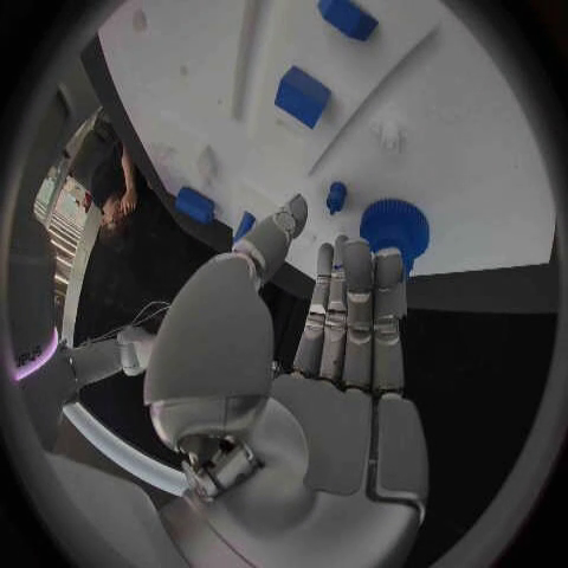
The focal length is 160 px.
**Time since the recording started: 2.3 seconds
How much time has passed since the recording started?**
2.3 seconds have passed since the recording started.

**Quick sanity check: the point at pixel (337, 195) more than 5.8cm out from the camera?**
yes

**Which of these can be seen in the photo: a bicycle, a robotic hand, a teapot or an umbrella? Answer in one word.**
Hand

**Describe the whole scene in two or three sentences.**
A grey robotic hand with jointed fingers reaches toward a white surface that holds several blue pieces. The view is round and distorted, like that of a fisheye lens, with dark areas around the surface. A person in dark clothing is partly visible on the left.

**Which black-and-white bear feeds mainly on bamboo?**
The giant panda

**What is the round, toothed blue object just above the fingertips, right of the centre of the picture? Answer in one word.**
Gear

